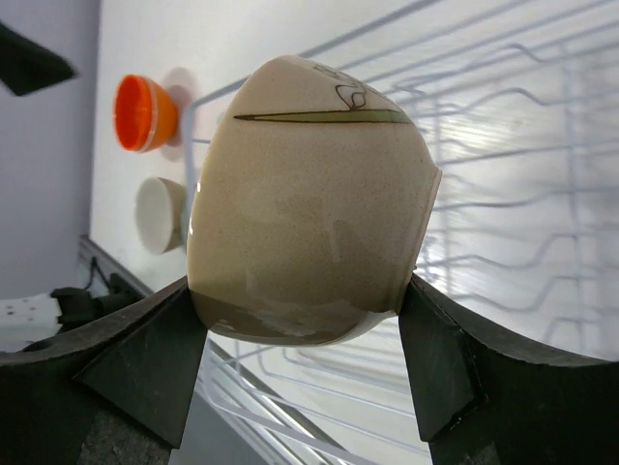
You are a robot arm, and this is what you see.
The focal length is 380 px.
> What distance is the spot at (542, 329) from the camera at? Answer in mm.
290 mm
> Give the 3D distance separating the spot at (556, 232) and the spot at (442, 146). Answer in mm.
114 mm
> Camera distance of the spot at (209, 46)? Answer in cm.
53.7 cm
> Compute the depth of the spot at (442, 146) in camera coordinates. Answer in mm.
331 mm
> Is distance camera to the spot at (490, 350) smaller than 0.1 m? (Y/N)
Y
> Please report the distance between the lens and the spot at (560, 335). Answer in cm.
28.2 cm
